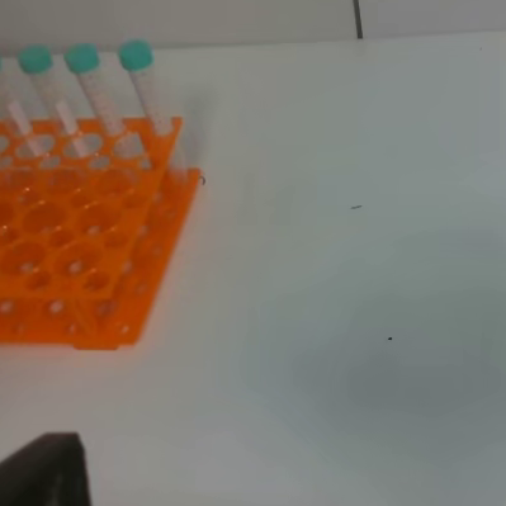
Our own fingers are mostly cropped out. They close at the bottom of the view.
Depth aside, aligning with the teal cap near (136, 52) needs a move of 0.144 m to the left and 0.027 m up.
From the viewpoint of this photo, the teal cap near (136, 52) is 0.497 m away.
